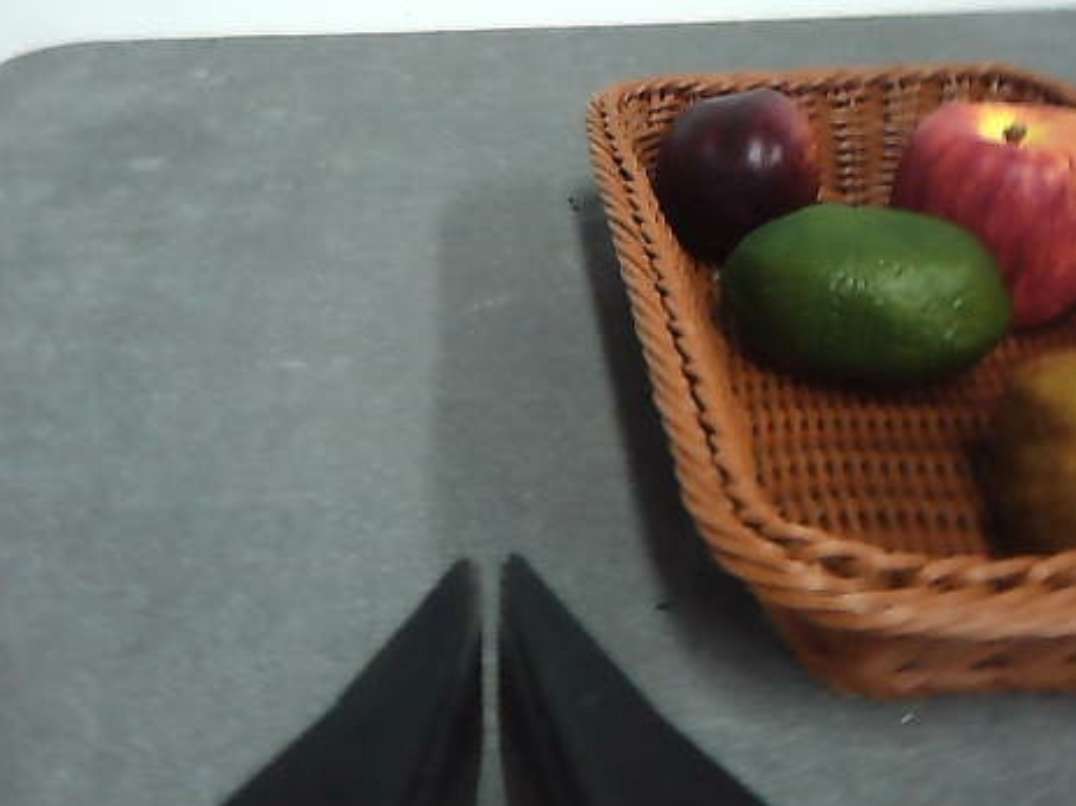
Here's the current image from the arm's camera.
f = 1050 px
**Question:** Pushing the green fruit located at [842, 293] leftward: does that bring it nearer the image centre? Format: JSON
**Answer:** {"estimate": "yes"}

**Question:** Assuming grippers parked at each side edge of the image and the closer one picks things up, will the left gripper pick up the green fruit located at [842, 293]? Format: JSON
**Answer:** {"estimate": "no"}

